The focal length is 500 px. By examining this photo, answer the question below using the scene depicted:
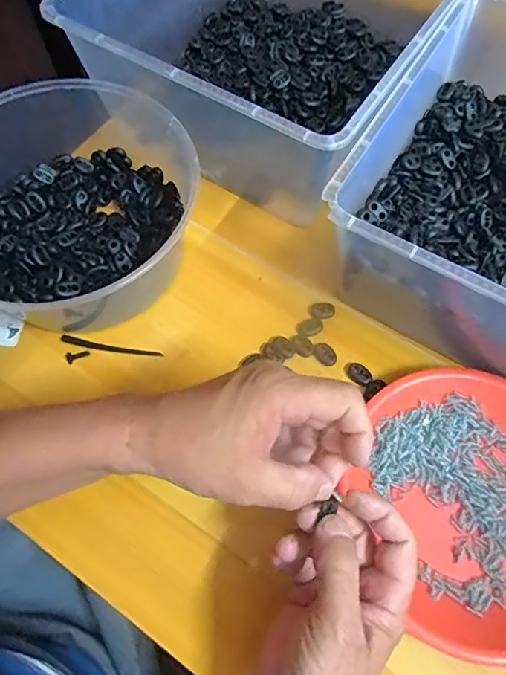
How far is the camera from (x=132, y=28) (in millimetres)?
509

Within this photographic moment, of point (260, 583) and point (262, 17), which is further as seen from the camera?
point (262, 17)

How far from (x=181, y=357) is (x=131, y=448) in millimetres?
170

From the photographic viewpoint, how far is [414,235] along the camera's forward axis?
0.40 metres

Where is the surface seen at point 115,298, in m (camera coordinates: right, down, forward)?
(-0.125, -0.036, 0.455)

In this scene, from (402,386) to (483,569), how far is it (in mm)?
141

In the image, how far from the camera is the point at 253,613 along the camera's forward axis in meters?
0.37

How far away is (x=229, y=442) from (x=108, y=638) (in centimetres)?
25.9

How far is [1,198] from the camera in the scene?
46.6cm

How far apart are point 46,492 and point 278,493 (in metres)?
0.15

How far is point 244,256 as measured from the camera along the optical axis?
48.6 cm

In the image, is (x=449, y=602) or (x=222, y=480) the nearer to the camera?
(x=222, y=480)

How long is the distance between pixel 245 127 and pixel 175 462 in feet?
1.15

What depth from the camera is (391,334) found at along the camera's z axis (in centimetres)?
45.1

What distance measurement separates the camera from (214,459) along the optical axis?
0.885ft

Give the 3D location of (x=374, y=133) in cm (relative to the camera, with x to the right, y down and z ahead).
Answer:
(9.1, -15.3, 36.6)

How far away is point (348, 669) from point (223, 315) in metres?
0.28

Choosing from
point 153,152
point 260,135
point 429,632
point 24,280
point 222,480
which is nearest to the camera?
point 222,480

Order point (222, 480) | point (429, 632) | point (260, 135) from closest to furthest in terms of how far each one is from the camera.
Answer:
1. point (222, 480)
2. point (429, 632)
3. point (260, 135)

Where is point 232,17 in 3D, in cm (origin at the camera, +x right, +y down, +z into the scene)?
(-2.6, -39.0, 58.8)

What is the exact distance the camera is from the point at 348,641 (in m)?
0.27

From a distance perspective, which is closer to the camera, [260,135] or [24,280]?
[24,280]

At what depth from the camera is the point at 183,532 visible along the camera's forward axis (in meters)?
0.40
